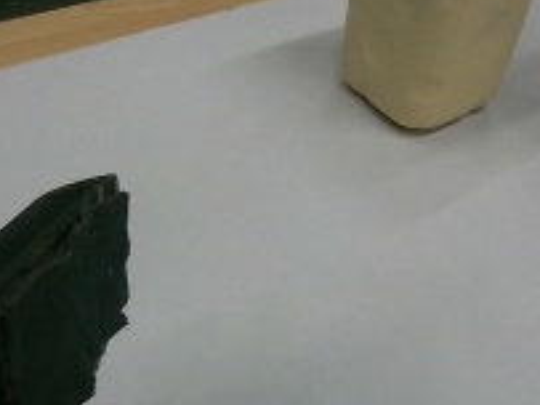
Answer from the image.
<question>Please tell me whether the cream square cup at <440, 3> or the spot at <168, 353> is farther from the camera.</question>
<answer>My answer is the cream square cup at <440, 3>.</answer>
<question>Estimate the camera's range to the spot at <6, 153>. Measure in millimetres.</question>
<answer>Roughly 319 millimetres.</answer>
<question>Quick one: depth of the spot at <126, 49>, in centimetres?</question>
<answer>Maybe 39.8 centimetres.</answer>
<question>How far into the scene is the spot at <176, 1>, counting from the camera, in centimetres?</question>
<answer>Around 49.2 centimetres.</answer>
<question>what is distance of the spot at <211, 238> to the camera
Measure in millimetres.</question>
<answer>I'd estimate 284 millimetres.</answer>
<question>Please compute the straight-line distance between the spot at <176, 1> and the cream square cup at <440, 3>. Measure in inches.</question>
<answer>~10.8 inches</answer>
